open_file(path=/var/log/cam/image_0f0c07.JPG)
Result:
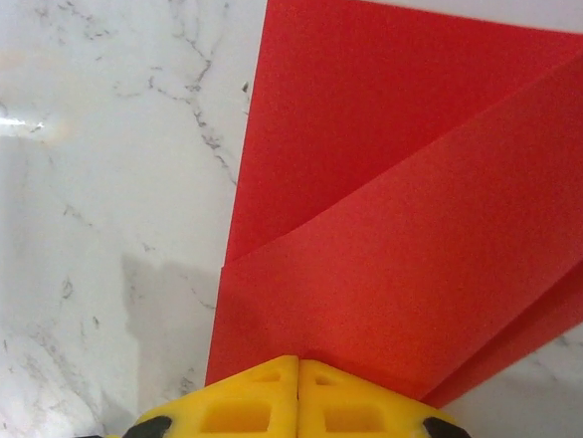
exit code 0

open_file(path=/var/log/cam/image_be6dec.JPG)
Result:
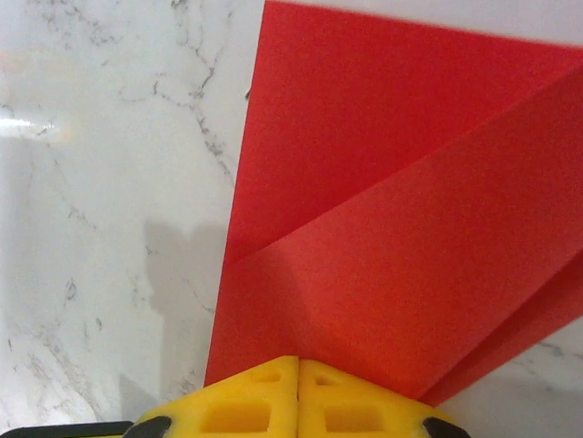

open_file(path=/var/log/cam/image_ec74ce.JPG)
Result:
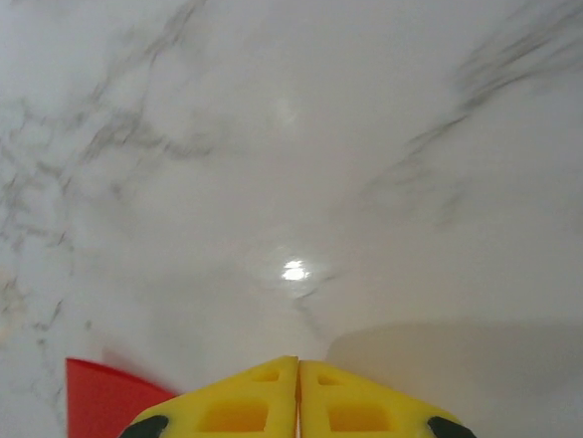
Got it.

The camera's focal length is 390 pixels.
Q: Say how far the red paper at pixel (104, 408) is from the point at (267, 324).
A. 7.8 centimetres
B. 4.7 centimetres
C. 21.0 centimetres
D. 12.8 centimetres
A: A
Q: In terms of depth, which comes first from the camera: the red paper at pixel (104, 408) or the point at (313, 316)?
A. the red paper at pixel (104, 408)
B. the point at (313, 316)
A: B
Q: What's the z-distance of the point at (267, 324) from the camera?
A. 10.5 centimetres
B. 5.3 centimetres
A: A
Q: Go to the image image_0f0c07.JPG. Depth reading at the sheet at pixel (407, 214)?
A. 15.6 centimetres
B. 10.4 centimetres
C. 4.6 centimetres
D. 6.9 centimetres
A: D
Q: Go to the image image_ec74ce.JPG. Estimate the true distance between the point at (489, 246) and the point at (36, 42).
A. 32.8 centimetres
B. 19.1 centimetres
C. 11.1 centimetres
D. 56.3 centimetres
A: B
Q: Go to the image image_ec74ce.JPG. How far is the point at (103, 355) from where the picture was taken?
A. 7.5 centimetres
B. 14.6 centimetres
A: B
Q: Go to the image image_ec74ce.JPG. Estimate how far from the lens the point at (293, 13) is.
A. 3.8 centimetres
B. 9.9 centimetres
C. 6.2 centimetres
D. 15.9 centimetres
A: B
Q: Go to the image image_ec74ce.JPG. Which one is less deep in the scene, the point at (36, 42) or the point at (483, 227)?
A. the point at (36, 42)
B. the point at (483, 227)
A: B
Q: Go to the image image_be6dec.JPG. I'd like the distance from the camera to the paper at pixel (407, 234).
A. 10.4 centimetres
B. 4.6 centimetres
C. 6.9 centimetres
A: C
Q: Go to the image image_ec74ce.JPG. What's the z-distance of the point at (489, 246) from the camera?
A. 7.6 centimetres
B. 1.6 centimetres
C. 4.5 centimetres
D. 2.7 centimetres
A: A
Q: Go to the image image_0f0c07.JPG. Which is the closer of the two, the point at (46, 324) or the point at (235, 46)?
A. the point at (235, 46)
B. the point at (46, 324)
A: A
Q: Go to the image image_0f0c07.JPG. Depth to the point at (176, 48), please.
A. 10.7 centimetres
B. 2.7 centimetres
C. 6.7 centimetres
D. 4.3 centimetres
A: A
